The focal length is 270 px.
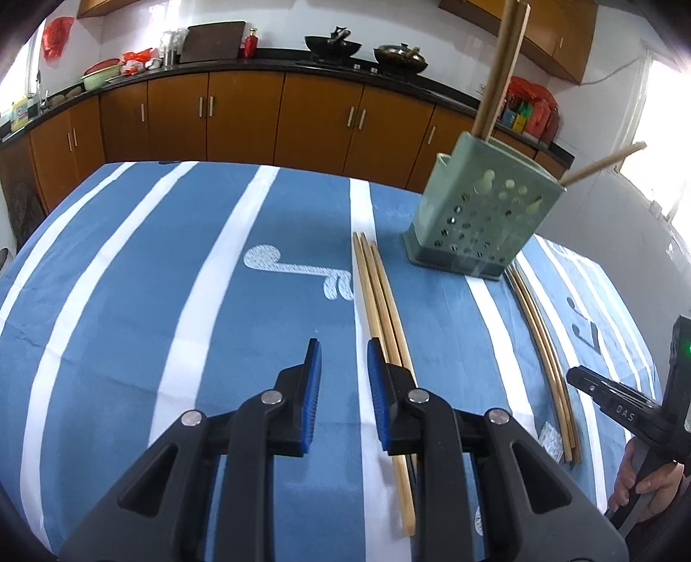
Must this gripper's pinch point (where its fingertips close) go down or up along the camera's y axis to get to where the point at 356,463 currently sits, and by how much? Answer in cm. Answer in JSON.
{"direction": "down", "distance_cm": 7.3}

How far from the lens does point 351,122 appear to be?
3.769 ft

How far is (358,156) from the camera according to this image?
1297mm

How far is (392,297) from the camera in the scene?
0.740 ft

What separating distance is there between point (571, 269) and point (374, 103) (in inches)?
44.48

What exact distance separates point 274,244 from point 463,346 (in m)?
0.197

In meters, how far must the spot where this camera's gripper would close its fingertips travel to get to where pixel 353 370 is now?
0.052

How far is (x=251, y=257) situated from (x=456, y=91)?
201.5 centimetres

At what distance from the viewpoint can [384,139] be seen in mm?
1229

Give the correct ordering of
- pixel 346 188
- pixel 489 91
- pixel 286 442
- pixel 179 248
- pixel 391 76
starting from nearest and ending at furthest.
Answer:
pixel 286 442 → pixel 489 91 → pixel 179 248 → pixel 346 188 → pixel 391 76

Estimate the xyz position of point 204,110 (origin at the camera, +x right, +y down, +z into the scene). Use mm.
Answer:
(-699, -857, 988)

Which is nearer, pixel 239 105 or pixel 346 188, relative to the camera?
pixel 346 188

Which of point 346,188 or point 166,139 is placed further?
point 166,139

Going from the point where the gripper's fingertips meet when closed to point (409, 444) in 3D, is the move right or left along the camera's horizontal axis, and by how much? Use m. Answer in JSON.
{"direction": "right", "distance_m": 0.019}

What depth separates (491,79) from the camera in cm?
11.7

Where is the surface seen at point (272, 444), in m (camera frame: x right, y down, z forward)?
(-0.020, 0.046, 0.063)

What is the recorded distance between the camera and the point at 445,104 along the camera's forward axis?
1076 millimetres

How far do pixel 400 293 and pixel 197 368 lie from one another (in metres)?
0.177

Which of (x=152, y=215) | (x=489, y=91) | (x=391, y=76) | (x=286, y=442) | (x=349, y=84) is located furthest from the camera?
(x=391, y=76)

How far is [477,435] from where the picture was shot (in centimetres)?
6.4

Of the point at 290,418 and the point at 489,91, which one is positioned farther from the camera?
the point at 489,91

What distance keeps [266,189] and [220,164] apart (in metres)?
0.107

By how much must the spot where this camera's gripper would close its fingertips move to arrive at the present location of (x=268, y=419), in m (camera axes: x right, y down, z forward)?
(-0.022, 0.005, -0.063)

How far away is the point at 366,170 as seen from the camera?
1.363 m

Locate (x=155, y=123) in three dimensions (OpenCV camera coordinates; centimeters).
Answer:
(-101.4, -85.1, 95.9)

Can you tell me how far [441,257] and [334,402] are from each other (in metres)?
0.183

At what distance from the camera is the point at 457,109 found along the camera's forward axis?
108.8 centimetres
